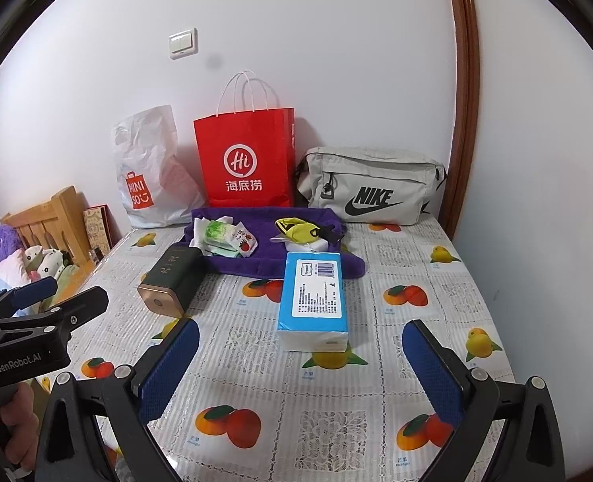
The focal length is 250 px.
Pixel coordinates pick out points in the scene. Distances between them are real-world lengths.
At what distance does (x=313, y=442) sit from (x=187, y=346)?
0.219 metres

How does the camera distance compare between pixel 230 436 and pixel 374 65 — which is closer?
pixel 230 436

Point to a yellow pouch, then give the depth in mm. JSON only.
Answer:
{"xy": [298, 229], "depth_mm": 457}

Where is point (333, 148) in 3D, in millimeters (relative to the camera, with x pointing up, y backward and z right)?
(223, -553, 88)

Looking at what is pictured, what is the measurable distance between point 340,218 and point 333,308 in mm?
333

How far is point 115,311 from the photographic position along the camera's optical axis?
14.42 inches

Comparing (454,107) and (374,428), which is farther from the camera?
(454,107)

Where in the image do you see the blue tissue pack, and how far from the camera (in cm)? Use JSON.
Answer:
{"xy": [314, 296], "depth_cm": 32.7}

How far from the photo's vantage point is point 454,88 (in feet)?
1.653

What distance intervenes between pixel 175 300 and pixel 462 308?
49.2 cm

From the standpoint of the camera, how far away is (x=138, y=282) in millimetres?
441

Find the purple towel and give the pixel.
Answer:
[272, 259]

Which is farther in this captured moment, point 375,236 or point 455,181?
point 455,181

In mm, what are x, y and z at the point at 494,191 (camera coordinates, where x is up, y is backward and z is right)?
(134, -471, 510)

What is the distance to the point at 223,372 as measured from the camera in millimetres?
287

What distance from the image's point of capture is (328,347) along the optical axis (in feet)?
1.003

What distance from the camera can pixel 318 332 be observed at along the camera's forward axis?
0.285 metres

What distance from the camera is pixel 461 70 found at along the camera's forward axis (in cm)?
44.6

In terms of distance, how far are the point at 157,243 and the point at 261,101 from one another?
46.9 centimetres

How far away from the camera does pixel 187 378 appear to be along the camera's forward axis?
276 mm
